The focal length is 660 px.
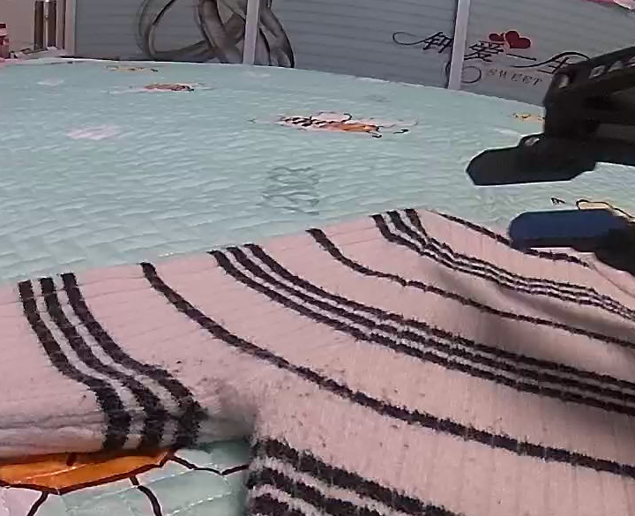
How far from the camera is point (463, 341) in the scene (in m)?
0.233

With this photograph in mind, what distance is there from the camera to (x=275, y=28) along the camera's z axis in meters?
2.133

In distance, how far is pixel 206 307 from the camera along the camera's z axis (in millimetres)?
243

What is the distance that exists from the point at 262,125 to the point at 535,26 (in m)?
1.633

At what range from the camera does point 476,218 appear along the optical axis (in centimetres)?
42.8

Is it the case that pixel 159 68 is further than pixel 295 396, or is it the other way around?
pixel 159 68

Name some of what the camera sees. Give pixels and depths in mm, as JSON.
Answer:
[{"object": "striped sweater", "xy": [461, 418], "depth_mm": 186}, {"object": "bed", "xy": [108, 171], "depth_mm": 465}]

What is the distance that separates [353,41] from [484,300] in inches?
78.30

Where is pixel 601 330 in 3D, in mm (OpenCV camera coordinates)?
(122, 26, 262)

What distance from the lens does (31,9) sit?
183.3 centimetres

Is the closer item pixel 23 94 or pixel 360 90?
pixel 23 94

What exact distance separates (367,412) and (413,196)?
30.0 centimetres

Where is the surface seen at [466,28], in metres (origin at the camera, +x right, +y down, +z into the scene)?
(0.485, -0.763, 2.021)

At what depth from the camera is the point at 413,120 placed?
80.1 cm

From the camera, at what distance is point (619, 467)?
17.2 centimetres

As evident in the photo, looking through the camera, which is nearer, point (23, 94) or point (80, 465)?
point (80, 465)

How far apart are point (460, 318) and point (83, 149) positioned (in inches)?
15.54

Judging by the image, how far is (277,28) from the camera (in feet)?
6.993
